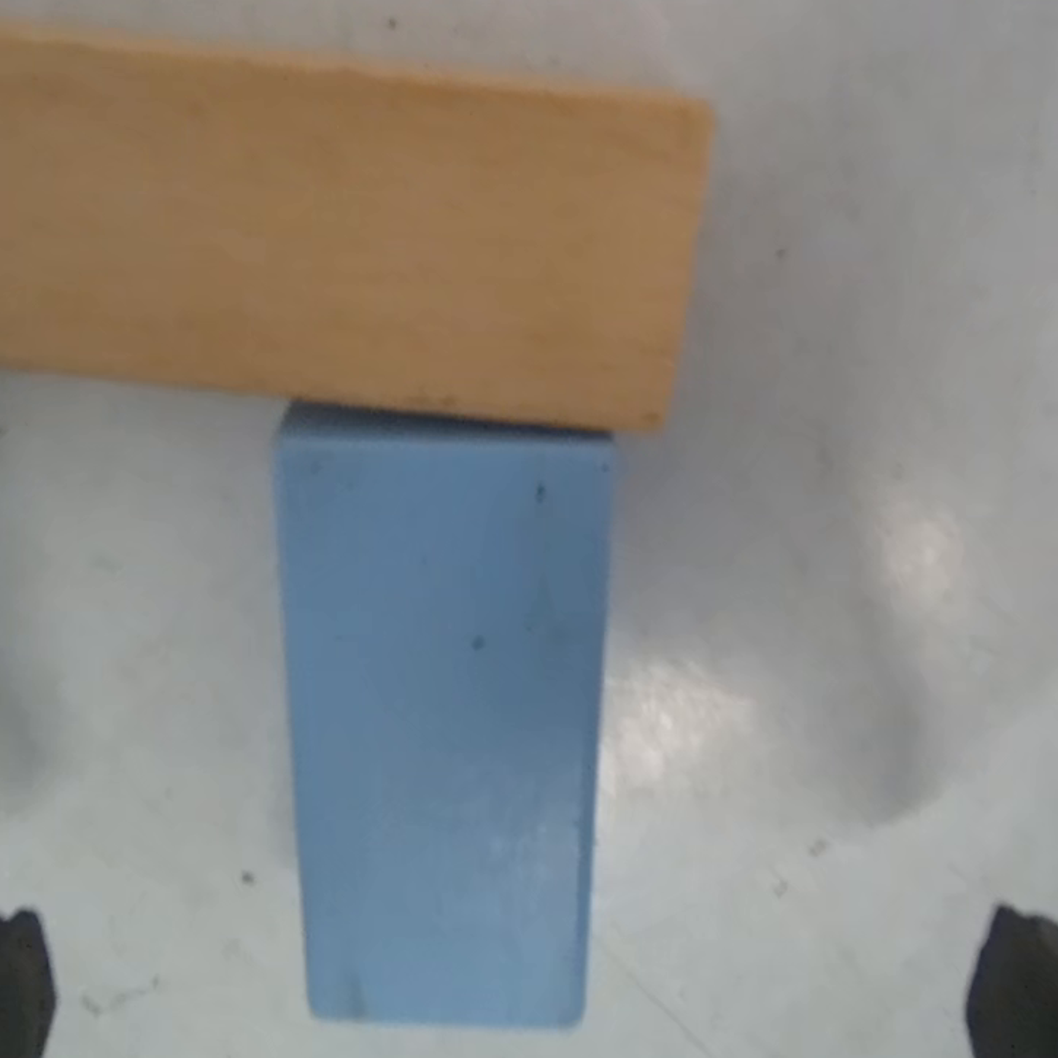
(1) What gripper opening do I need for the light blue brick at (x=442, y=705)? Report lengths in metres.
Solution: 0.027 m
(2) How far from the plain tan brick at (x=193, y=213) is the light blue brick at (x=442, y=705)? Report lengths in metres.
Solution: 0.044 m
